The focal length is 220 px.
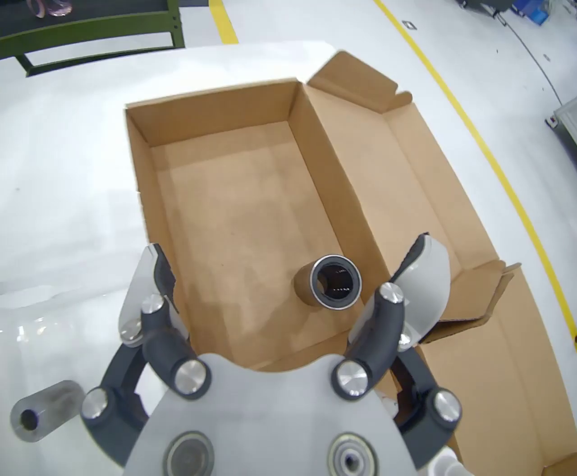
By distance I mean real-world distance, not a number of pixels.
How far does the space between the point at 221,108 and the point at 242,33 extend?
1470 millimetres

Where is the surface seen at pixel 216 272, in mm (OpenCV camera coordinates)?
(-75, 49, 255)

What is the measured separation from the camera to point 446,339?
0.22m

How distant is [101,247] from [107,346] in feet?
0.36

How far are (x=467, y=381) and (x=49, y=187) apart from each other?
0.54m

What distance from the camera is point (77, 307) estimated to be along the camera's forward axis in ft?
0.74

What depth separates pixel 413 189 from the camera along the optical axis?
0.33m

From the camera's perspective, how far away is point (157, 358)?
2.63 inches

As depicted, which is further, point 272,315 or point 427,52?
point 427,52

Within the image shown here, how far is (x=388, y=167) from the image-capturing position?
305mm

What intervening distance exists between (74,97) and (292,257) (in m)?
0.39

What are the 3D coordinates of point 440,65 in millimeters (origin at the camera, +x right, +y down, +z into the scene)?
(1298, -1332, 1580)

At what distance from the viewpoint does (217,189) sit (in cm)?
28.3

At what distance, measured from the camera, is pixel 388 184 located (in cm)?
28.4

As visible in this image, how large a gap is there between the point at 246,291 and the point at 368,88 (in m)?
0.35

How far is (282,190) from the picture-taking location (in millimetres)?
296

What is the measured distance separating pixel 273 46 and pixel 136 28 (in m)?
0.51

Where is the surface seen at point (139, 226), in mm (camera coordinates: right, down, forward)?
(-170, -6, 261)

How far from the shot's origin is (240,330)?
0.24 meters

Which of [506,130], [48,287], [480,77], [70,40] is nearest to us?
[48,287]

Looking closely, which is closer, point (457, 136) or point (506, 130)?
point (457, 136)

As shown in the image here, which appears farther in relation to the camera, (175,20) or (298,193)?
(175,20)

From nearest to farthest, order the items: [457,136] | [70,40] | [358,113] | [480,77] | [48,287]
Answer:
[48,287] → [358,113] → [70,40] → [457,136] → [480,77]
